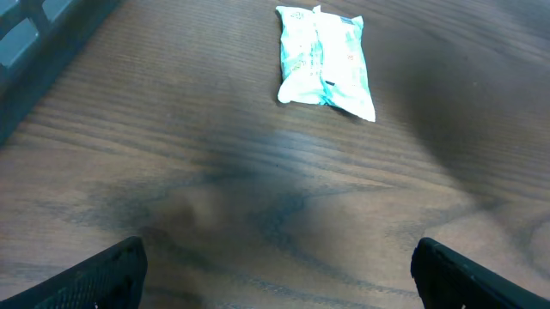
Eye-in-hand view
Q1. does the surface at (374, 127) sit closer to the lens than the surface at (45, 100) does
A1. No

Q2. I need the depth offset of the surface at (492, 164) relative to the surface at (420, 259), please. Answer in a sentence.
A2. The depth of the surface at (492, 164) exceeds that of the surface at (420, 259) by 16.7 cm.

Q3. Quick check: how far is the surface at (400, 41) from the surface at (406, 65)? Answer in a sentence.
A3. The 3D distance between the surface at (400, 41) and the surface at (406, 65) comes to 3.2 cm.

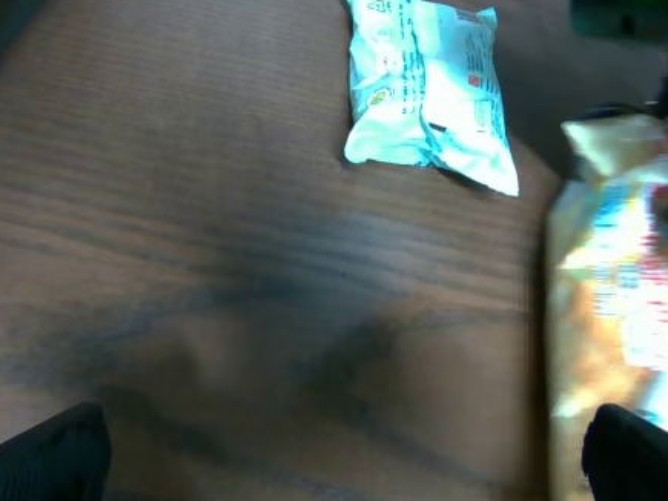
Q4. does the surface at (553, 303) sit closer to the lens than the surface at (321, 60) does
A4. Yes

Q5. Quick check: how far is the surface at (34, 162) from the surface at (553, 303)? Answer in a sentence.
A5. The 3D distance between the surface at (34, 162) and the surface at (553, 303) comes to 21.4 cm.

